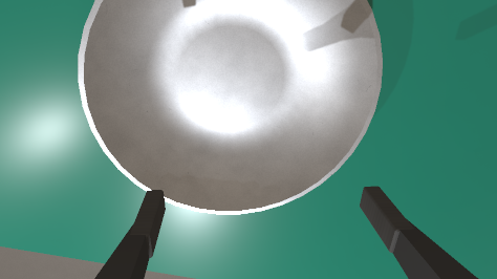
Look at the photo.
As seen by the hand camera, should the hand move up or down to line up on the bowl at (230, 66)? Up.
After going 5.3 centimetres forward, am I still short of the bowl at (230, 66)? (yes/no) Yes.
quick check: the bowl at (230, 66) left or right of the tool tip Left.
